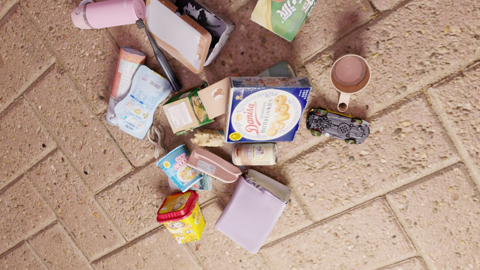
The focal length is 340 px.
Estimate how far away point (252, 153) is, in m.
0.89
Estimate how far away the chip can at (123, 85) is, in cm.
95.9
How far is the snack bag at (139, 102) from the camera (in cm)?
94.3
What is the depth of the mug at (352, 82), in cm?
78.5
